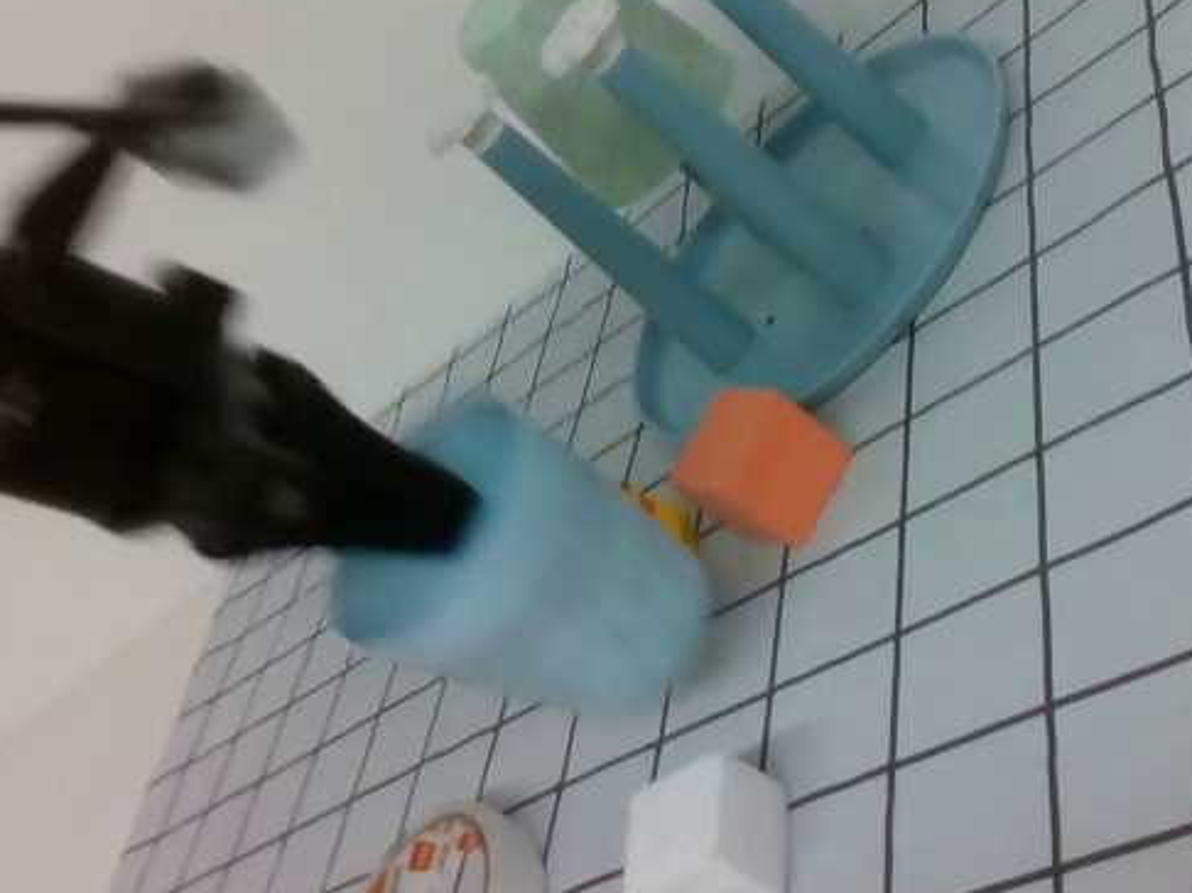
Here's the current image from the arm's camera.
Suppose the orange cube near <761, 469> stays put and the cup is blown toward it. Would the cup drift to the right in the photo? Yes
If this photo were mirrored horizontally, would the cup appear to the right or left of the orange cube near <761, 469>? Right
